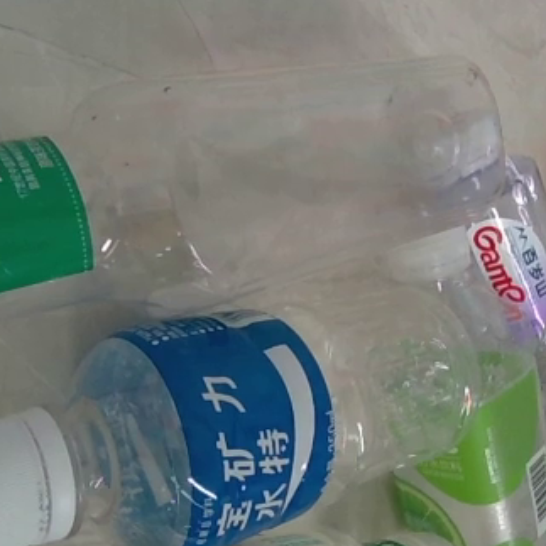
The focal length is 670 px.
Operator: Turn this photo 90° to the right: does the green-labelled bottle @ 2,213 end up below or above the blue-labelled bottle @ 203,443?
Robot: above
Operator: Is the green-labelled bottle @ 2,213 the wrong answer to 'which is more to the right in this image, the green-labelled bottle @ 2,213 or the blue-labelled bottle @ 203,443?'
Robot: yes
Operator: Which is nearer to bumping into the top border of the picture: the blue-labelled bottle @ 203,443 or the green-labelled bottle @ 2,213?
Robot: the green-labelled bottle
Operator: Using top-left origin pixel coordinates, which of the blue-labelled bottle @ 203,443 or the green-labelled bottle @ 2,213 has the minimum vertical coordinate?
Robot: the green-labelled bottle
